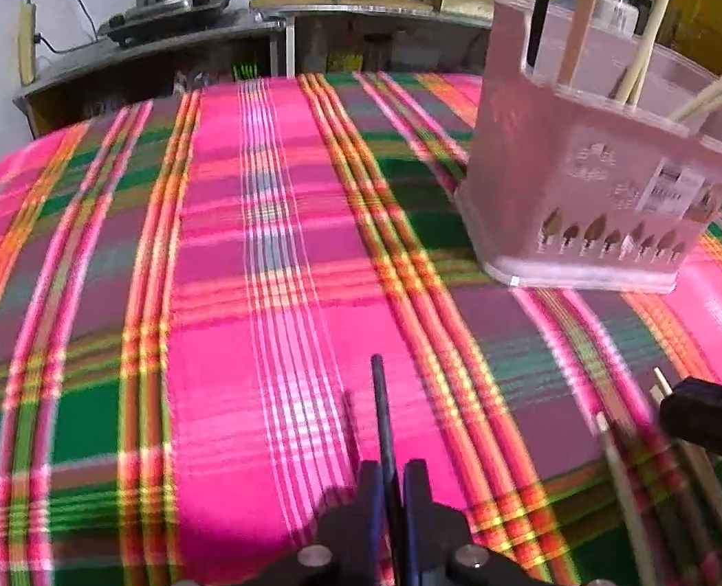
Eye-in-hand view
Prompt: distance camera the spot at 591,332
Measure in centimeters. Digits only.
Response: 19.4

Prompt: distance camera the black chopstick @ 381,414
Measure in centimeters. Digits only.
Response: 14.2

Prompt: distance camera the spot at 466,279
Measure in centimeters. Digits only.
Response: 21.6

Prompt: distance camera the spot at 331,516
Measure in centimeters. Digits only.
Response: 8.7

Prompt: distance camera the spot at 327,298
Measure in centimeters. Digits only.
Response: 20.2

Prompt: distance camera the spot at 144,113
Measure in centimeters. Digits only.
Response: 38.5

